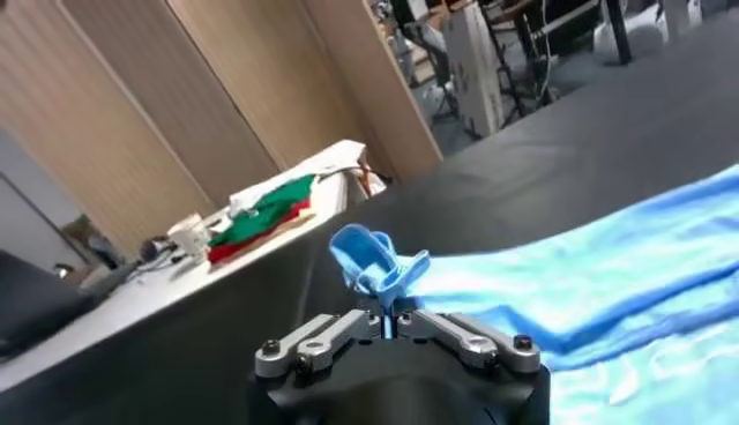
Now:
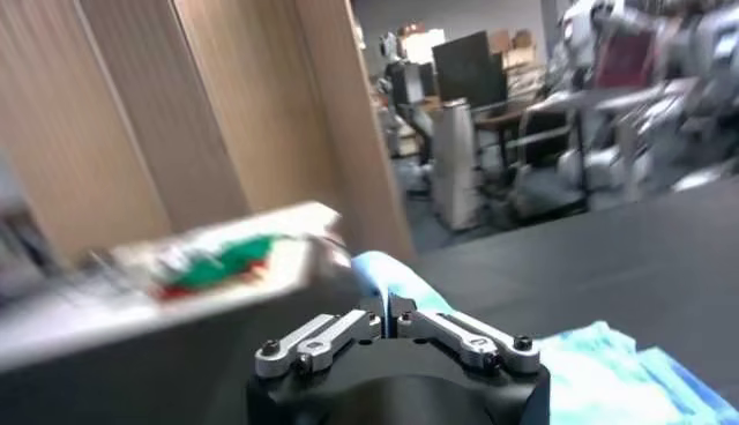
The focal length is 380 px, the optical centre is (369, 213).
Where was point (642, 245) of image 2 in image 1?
[714, 66]
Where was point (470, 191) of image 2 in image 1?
[498, 95]
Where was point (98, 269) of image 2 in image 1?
[160, 253]
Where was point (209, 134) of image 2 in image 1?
[221, 102]
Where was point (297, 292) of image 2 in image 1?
[340, 219]
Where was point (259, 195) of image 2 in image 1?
[283, 150]
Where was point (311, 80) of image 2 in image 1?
[305, 18]
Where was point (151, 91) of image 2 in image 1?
[155, 75]
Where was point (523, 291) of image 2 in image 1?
[577, 152]
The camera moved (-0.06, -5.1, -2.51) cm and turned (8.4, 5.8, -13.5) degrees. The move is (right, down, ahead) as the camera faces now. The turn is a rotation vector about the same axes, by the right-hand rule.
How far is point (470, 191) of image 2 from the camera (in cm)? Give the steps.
Match in image 1: (498, 95)
Lens distortion: small
Corrected for the turn = (498, 95) rotated by (-8.4, -5.8, 13.5) degrees = (470, 183)
Disparity in y = 183 - 191 = -8 px, too small to triangulate
Depth ≈ 255.7 cm
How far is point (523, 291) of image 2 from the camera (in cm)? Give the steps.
Match in image 1: (577, 152)
Lens distortion: small
Corrected for the turn = (577, 152) rotated by (-8.4, -5.8, 13.5) degrees = (531, 252)
Disparity in y = 252 - 291 = -39 px
Pixels from centre = 252 - 213 = 39 px
Depth = (focal length · move down - pixels from centre · move ahead) / disparity = (380 · (-5.1) - 39 · (-2.51)) / (-39) = (-1938 - (-97.89)) / (-39) = -1840.11 / (-39) = 47.2 cm
